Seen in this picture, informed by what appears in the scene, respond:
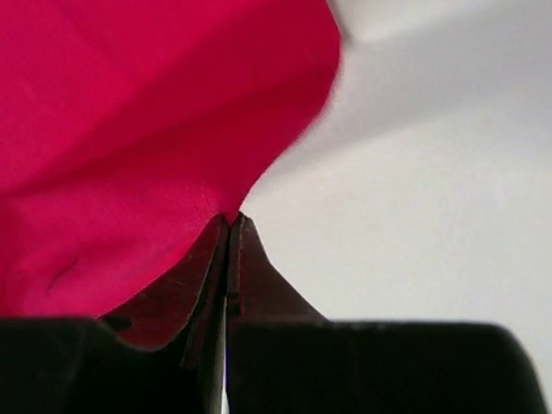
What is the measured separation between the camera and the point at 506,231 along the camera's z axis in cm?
25.0

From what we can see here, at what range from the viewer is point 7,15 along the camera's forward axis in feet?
0.76

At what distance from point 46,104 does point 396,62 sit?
0.18 meters

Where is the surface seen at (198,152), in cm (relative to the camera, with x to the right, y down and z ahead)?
(-3.9, -2.8, 25.7)

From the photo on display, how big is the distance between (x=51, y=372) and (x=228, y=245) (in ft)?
0.29

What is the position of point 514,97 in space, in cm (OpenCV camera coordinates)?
(9.6, -4.4, 20.8)

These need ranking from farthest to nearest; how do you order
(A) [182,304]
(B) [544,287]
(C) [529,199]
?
(B) [544,287], (C) [529,199], (A) [182,304]

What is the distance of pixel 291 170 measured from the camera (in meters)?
0.26

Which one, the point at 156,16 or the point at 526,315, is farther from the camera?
the point at 526,315

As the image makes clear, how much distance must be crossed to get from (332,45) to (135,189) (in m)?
0.14

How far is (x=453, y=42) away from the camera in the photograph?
0.20 m

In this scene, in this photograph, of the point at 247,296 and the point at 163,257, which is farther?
the point at 163,257

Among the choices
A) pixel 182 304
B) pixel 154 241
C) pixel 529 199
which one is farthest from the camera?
pixel 154 241

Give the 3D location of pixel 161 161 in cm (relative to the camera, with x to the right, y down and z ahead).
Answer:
(-6.0, -2.4, 26.5)

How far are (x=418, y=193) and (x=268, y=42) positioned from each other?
100 millimetres

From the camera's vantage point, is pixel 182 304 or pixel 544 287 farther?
pixel 544 287

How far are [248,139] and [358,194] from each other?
6.0cm

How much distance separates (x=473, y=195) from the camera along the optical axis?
24.1 centimetres

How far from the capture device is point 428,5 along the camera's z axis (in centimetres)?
19.2

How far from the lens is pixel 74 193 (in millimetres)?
292

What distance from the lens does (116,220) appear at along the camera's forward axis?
29.5 cm

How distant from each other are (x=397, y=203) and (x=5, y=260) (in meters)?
0.26

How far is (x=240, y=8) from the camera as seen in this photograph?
0.21 metres
